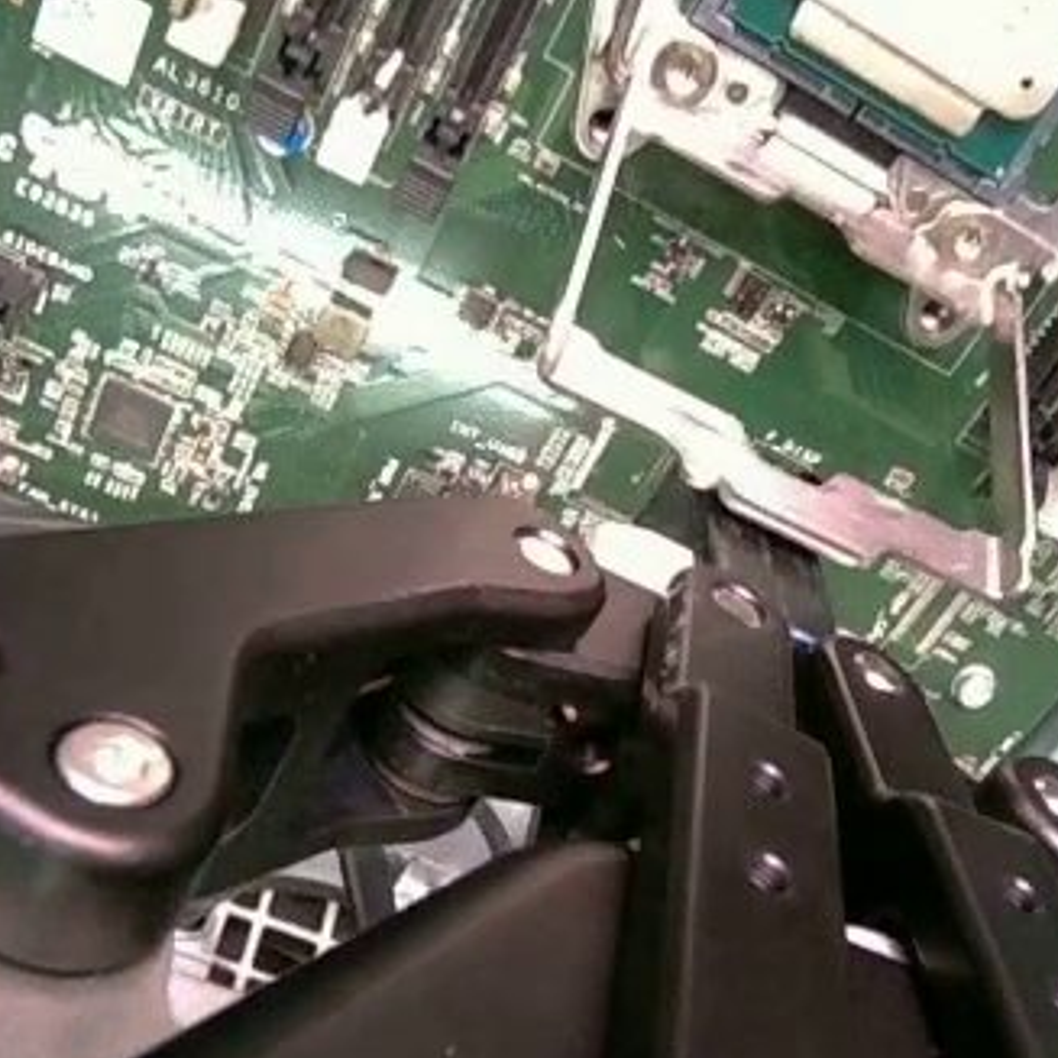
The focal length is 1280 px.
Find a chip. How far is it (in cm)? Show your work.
Position in the image: (127, 422)
Endpoints: (95, 404), (164, 438)
Apparent size = sqrt((164 - 95)**2 + (438 - 404)**2) = 77 px
True size ~ 1.1 cm
Distance from the camera = focal length * true size / apparent size = 1280 * 1.1 / 77 = 18.3 cm
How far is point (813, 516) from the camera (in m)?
0.156
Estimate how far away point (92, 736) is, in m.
0.070
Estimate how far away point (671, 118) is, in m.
0.170
